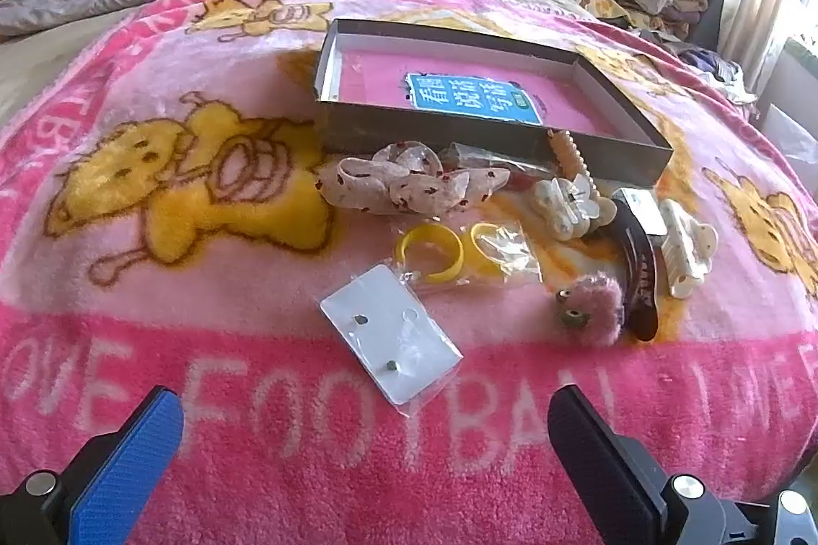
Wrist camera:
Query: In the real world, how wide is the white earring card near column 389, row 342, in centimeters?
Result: Roughly 4.2 centimeters.
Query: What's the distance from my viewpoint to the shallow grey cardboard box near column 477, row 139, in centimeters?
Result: Roughly 30.2 centimeters.
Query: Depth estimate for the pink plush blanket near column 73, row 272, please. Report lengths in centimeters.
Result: Roughly 22.5 centimeters.
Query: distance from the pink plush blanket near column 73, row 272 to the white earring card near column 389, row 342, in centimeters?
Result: Roughly 18.8 centimeters.
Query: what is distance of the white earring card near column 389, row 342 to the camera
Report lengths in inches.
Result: Roughly 8.1 inches.
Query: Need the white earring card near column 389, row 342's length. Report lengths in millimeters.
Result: Roughly 65 millimeters.
